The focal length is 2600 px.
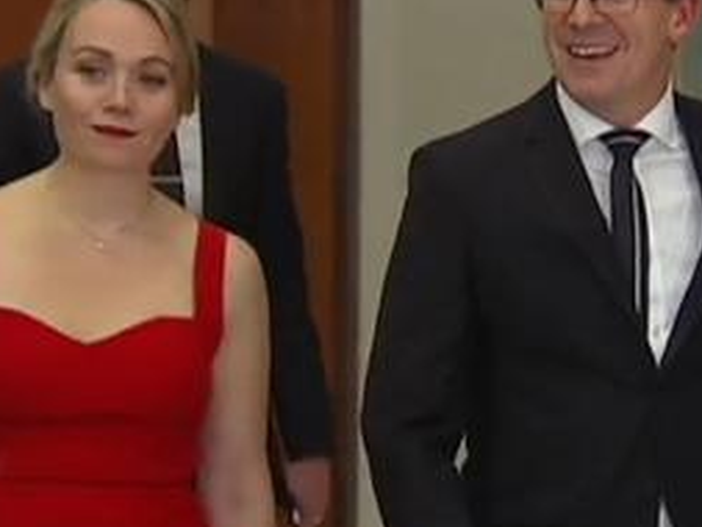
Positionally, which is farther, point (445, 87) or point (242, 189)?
point (445, 87)

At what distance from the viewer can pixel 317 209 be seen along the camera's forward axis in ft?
24.4

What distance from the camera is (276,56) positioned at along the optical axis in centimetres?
740

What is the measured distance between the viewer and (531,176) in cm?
303

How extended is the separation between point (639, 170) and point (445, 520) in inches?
20.0

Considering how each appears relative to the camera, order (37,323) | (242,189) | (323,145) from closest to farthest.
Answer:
(37,323) < (242,189) < (323,145)

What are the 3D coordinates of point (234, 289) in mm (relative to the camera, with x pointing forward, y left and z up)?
(3062, 137, -31)

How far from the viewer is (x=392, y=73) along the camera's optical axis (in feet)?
24.3

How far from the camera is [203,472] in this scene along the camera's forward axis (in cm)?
310

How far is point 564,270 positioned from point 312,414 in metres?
1.07

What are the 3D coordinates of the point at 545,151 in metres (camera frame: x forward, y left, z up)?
(3.06, -0.23, 0.13)

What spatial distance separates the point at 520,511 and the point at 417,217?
0.36m

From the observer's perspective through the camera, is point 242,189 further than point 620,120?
Yes

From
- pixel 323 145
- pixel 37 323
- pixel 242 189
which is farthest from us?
pixel 323 145

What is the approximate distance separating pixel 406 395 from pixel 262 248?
43.5 inches

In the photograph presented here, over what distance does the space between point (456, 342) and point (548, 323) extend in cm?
11

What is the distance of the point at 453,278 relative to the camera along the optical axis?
3000mm

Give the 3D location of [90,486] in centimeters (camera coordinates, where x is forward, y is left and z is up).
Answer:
(296, 30, -25)

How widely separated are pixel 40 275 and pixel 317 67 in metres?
4.44

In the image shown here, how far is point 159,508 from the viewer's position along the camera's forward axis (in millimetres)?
2992

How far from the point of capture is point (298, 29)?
7.38 metres

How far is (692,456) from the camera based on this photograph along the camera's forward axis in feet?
9.78
